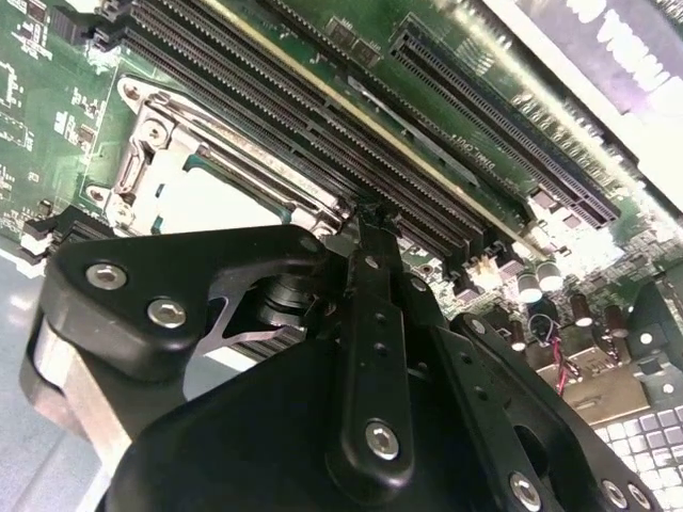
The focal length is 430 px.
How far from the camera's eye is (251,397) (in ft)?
0.22

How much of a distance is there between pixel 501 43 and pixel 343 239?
7.0cm

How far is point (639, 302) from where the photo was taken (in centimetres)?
16.6

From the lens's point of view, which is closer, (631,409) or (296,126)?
(296,126)

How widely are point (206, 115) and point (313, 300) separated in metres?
0.07

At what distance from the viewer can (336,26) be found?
11.6 cm

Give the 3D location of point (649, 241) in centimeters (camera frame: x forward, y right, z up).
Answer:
(14.8, 11.0, 0.4)

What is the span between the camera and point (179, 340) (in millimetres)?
67

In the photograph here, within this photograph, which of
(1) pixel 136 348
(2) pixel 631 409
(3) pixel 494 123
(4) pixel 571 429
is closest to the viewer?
(1) pixel 136 348

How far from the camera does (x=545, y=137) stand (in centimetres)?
12.8

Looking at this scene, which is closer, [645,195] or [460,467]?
[460,467]

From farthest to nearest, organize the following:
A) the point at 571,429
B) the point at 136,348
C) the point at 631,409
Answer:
the point at 631,409
the point at 571,429
the point at 136,348

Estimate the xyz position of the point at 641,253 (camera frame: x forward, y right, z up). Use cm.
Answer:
(15.2, 11.0, 0.0)

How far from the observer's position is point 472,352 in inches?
3.70

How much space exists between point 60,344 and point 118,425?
0.72 inches

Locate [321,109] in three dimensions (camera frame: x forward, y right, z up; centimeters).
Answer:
(13.1, -0.5, 4.5)

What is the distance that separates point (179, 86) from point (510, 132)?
10.3 cm

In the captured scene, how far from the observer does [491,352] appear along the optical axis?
109 mm

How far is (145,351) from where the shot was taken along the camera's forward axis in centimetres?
6.5

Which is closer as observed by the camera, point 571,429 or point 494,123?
point 571,429

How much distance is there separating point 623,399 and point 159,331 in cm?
17.5

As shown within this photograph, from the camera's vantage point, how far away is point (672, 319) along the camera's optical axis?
15.6cm

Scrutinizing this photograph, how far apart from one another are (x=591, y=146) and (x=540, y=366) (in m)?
0.10
